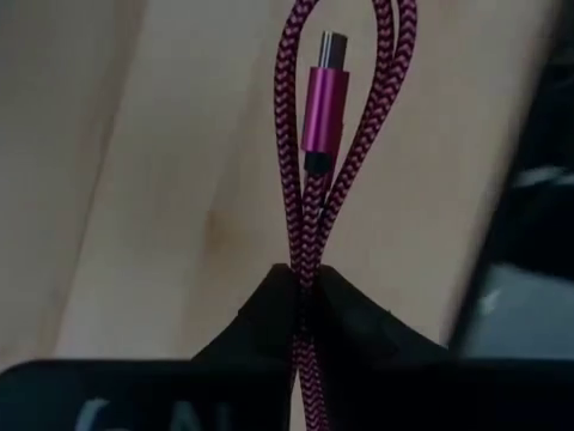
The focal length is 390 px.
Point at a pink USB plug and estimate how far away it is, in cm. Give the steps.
Pixel: (329, 78)
Edges: (316, 173), (335, 33)
Apparent span = sqrt((335 - 316)**2 + (173 - 33)**2) = 141 px
Actual span ~ 3.1 cm
Depth = focal length * actual span / apparent span = 390 * 3.1 / 141 = 8.6 cm
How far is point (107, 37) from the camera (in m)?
0.155
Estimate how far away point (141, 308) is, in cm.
17.7
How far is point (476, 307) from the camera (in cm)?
24.1
